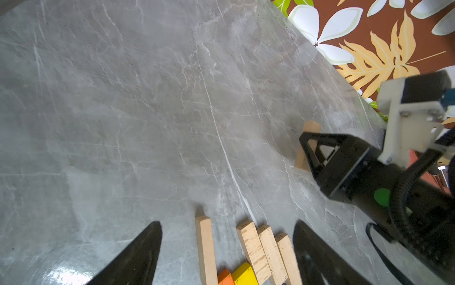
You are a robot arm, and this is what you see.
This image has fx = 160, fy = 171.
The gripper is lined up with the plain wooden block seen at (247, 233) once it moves 3.0 centimeters right and 12.7 centimeters down.
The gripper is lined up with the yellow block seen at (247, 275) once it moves 2.8 centimeters right and 16.3 centimeters down.
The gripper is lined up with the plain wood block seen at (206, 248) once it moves 2.5 centimeters left and 11.1 centimeters down.
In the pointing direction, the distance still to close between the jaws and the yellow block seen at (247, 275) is 5.4 centimeters.
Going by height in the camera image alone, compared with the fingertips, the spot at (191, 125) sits higher.
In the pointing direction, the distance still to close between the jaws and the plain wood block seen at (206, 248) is 5.6 centimeters.
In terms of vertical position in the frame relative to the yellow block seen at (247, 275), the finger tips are further up.
